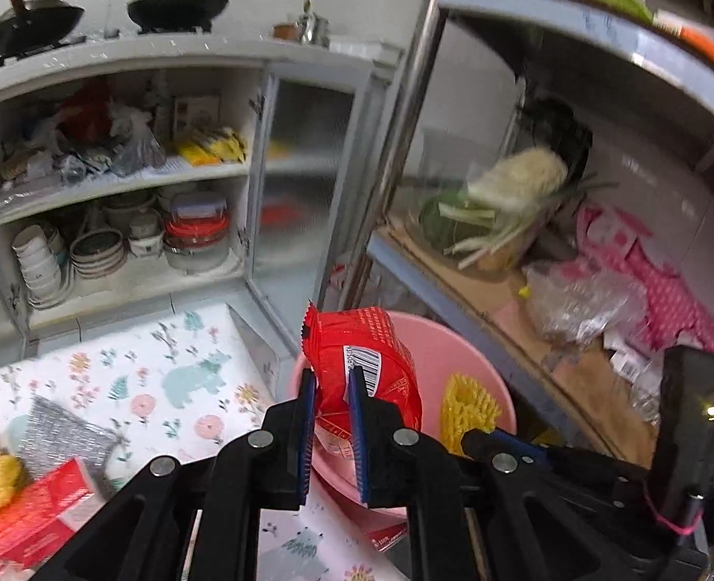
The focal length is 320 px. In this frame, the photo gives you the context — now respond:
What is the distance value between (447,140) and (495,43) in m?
0.238

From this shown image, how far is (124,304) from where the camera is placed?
2.598 feet

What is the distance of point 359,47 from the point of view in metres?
0.758

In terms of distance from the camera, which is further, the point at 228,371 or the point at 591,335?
the point at 591,335

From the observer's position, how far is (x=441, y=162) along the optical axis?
389 millimetres

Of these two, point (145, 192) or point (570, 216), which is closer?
point (570, 216)

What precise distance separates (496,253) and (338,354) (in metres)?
0.328

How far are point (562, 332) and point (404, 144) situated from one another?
12.49 inches

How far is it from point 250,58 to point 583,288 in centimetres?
79.4

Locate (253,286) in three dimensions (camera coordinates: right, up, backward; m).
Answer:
(-0.317, 0.014, -0.955)

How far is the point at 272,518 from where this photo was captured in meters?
0.174

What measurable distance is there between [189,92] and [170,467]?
1.237 m

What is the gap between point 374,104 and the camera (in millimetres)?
439

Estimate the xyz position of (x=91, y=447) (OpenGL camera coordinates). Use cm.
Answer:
(-20.1, -12.0, -15.9)

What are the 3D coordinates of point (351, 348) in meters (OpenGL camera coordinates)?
(-0.002, -0.026, -0.140)

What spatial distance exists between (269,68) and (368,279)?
0.562 metres

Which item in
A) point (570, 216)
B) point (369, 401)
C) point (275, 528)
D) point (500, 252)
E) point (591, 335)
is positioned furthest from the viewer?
point (570, 216)

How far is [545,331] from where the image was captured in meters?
0.328

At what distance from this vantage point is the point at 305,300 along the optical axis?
715 mm

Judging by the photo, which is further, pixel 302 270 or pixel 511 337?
pixel 302 270

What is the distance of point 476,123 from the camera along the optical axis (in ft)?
2.246

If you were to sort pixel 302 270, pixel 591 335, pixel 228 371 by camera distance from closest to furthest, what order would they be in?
1. pixel 228 371
2. pixel 591 335
3. pixel 302 270

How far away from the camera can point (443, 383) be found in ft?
1.221
